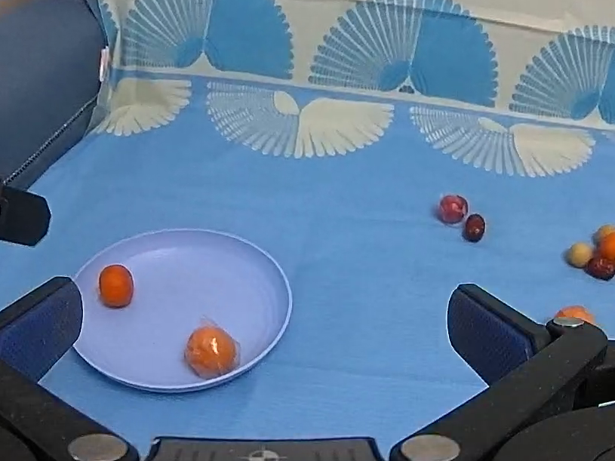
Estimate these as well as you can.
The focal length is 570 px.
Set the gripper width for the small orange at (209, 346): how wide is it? 0.041 m
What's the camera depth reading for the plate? 0.521 m
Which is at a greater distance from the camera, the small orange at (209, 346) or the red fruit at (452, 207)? the red fruit
